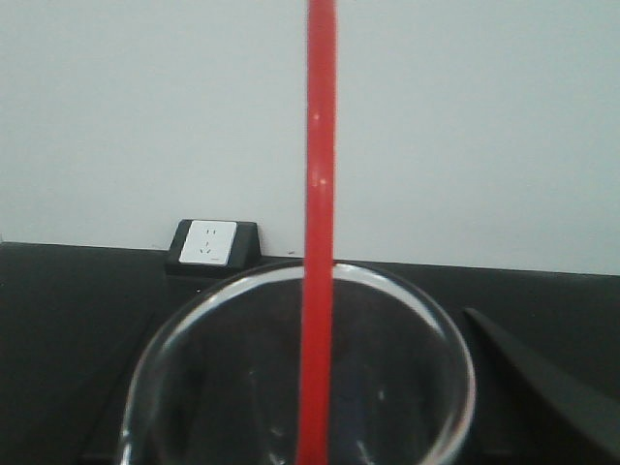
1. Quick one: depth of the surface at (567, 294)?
72.2 centimetres.
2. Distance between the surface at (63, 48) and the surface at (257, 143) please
35.8 centimetres.
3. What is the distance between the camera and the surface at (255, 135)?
79.4 centimetres.
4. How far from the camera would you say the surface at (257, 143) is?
80.0 centimetres.
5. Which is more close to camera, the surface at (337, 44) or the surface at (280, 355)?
The surface at (280, 355).
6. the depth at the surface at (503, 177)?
73.7 centimetres.
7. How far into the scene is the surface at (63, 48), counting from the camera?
80.3 centimetres.
